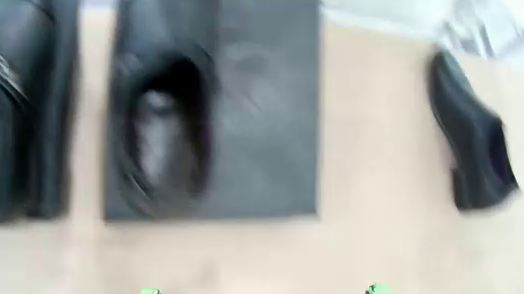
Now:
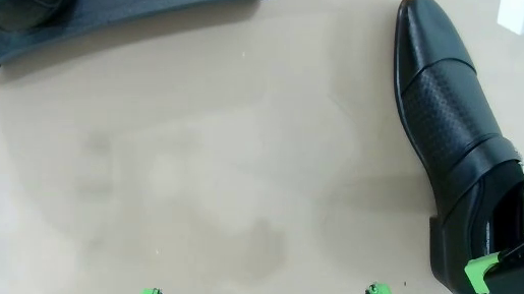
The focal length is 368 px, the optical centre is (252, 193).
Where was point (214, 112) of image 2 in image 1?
[260, 283]
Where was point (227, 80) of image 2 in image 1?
[271, 263]
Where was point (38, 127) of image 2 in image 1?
[130, 268]
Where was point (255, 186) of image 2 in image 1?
out of view
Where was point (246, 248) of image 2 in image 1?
out of view
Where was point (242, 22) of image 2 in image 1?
[287, 223]
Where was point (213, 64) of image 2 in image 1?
[264, 250]
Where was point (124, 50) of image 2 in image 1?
[205, 228]
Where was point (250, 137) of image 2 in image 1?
out of view
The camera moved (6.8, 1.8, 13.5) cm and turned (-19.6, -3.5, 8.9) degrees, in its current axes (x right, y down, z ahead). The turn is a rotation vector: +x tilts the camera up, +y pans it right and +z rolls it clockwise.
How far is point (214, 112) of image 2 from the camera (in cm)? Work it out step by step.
Match in image 1: (260, 283)
Lens distortion: small
Corrected for the turn = (260, 283) rotated by (19.6, 3.5, -8.9) degrees = (286, 152)
Shift in x = 286 - 214 = 72 px
Pixels from centre = 286 - 252 = 34 px
Depth = (focal length · move right - pixels from centre · move ahead) / shift = (368 · 6.8 - 34 · 13.5) / 72 = (2502.4 - 459) / 72 = 2043.4 / 72 = 28.4 cm
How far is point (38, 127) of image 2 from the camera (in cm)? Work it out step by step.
Match in image 1: (130, 268)
Lens distortion: too large to triangulate
Estimated depth ≈ 25.6 cm
